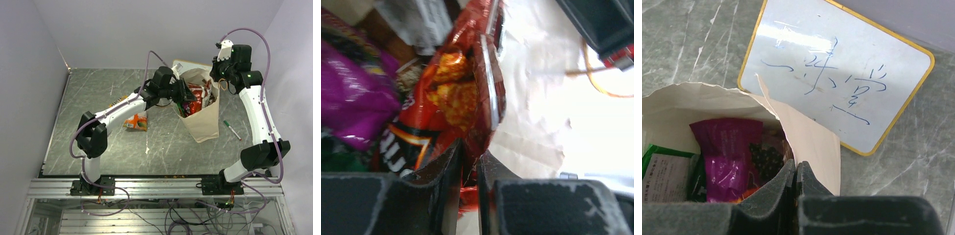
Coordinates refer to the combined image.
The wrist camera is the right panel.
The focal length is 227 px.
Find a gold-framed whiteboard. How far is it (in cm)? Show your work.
Pixel: (844, 63)
Opposite edges: (754, 28), (904, 108)
Size in the image = √((904 - 754)² + (108 - 28)²) = 170 px
Actual size ≈ 30.0 cm
Depth = focal length · actual size / size in the image = 227 · 30.0 / 170 = 40.1 cm
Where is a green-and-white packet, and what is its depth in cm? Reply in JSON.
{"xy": [662, 176], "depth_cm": 25.7}
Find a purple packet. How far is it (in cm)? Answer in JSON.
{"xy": [728, 156], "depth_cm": 29.5}
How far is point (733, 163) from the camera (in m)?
0.293
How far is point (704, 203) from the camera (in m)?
0.034
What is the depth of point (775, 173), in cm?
33.8
